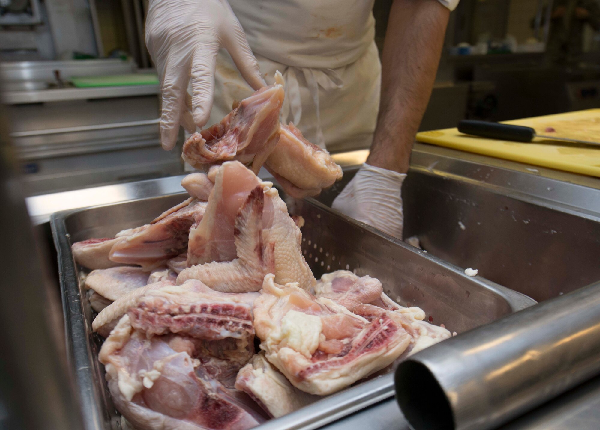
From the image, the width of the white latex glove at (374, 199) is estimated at 10.1 cm.
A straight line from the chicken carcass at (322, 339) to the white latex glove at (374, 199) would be 33.6 cm long.
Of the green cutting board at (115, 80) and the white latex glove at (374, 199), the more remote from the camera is the green cutting board.
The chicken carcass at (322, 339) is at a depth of 57.7 cm.
